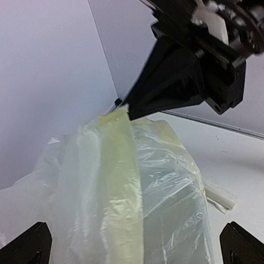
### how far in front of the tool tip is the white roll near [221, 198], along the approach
Looks like 29.3 cm.

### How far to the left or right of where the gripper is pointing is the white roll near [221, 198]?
It's 20.9 cm right.

